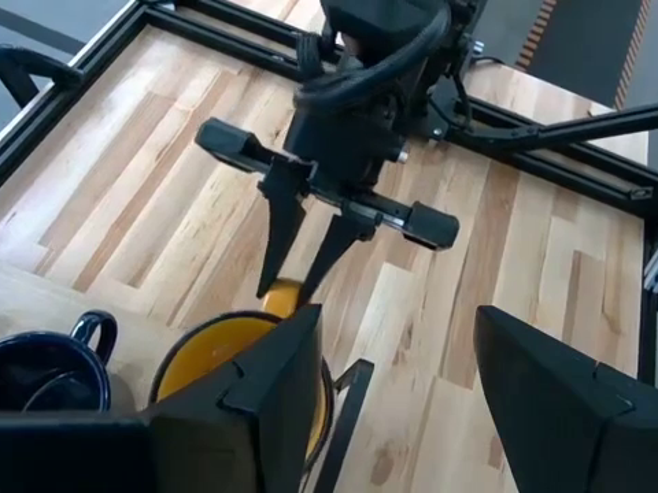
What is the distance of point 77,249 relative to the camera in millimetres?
469

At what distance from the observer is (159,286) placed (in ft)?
1.510

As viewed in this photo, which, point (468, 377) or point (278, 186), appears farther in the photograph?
point (468, 377)

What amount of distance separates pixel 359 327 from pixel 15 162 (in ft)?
1.345

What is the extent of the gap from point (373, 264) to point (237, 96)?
278 millimetres

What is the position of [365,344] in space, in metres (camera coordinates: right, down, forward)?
(0.038, 0.101, 0.454)

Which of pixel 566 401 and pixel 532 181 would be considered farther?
pixel 532 181

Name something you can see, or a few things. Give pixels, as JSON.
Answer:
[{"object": "amber mug", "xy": [210, 351]}]

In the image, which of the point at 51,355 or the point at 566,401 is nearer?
the point at 566,401

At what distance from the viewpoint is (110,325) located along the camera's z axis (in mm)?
324

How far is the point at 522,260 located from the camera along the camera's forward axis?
1.689 feet

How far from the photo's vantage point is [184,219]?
49.4 cm

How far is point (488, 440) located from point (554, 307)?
0.566ft

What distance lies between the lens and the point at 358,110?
0.884 feet

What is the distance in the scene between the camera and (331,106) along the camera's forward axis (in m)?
0.257

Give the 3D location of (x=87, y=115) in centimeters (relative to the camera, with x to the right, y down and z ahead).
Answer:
(-28.1, -15.2, 54.0)

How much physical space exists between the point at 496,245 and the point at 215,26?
1.568 feet

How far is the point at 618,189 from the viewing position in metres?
0.561
